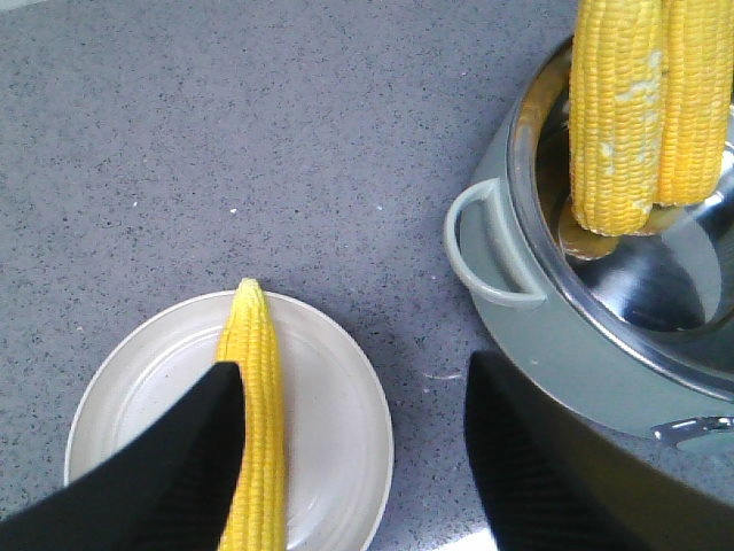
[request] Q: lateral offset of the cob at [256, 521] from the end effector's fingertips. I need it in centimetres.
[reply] Left 5.0 cm
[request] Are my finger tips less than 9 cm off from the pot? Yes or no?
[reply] No
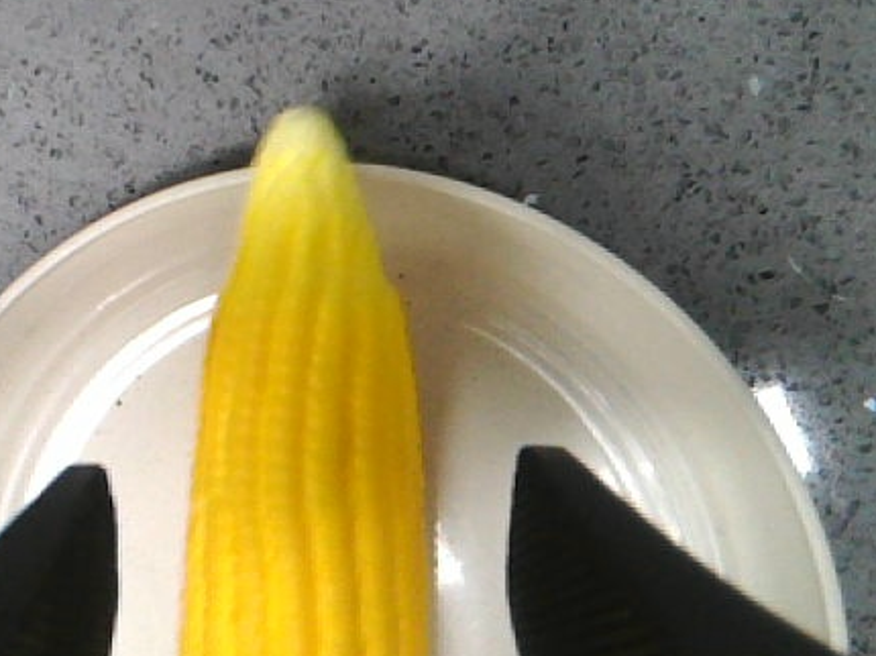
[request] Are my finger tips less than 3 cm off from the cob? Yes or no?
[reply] No
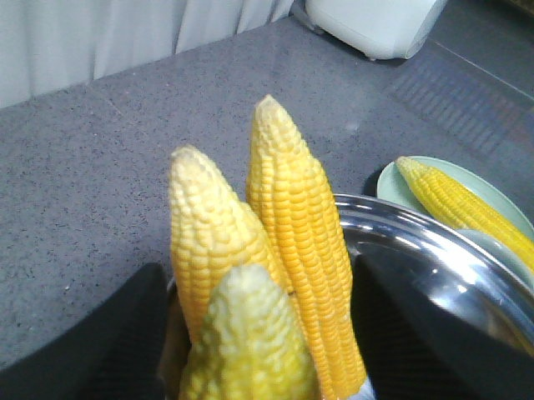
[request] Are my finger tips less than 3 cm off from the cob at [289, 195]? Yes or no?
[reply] No
